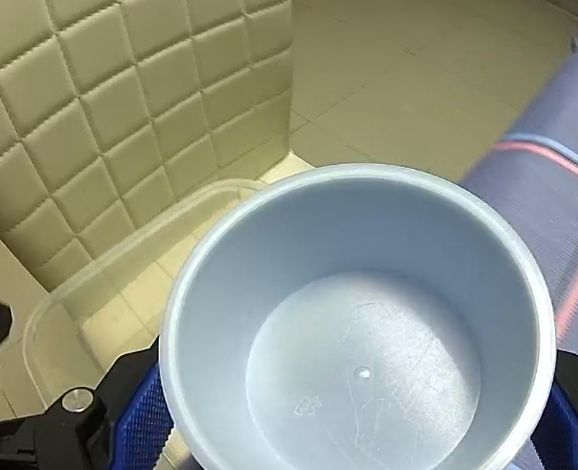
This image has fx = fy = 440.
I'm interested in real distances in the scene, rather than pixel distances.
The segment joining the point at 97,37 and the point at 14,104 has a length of 9.1 cm.
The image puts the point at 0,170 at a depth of 31.1 cm.
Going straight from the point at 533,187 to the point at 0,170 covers 38.5 cm.
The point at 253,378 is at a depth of 11.0 cm.
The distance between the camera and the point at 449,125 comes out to 135.9 cm.
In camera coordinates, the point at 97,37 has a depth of 32.6 cm.
